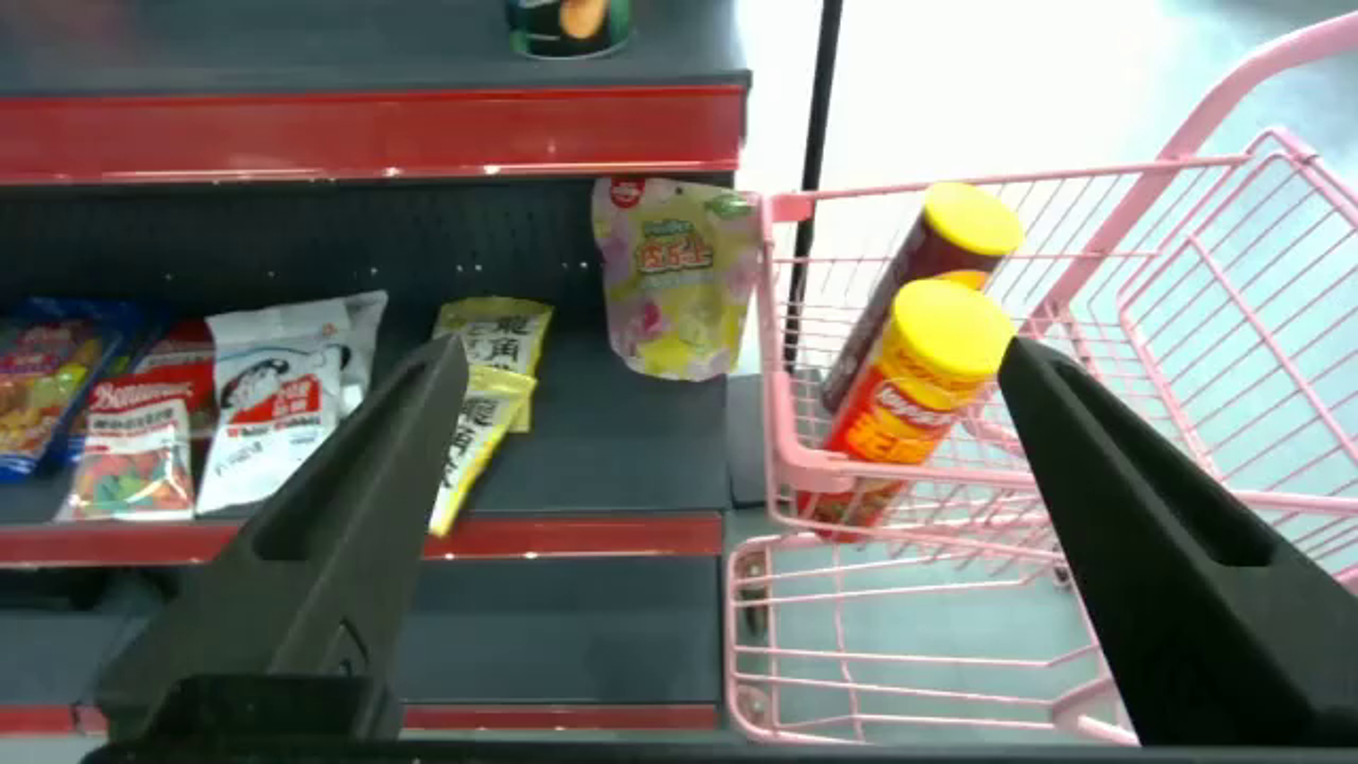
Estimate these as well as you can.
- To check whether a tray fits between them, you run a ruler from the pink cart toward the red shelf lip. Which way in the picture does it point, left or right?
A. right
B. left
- B
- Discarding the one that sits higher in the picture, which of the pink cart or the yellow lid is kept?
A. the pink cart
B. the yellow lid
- A
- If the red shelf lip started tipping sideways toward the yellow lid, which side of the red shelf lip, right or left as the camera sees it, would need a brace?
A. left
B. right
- B
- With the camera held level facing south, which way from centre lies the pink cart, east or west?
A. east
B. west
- B
